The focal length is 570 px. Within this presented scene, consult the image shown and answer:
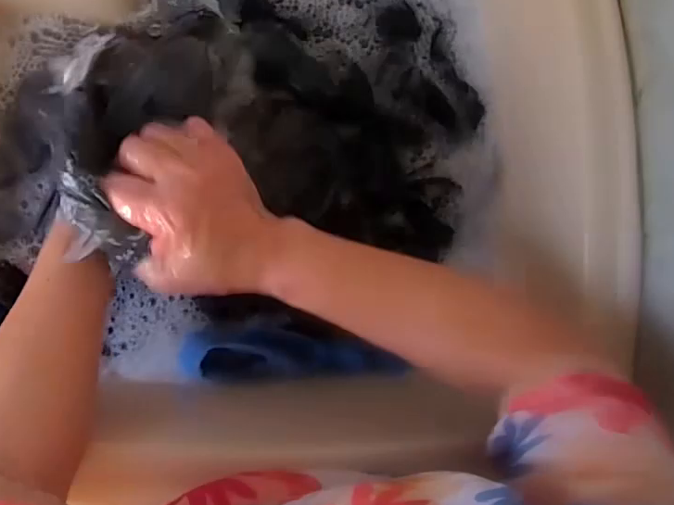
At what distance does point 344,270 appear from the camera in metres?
0.35

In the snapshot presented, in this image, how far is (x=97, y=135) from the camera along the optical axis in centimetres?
31.3

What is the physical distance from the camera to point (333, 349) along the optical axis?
47.8 cm

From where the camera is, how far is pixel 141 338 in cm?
44.6

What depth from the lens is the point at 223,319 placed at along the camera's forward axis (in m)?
0.46

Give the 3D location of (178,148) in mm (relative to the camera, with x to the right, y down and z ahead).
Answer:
(-92, -60, 320)

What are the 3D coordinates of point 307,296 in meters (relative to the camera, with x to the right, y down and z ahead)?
(-0.018, 0.027, 0.344)

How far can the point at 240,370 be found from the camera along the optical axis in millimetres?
456

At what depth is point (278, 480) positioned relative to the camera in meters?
0.33

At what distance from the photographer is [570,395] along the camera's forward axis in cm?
29.1

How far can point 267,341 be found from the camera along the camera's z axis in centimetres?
45.9
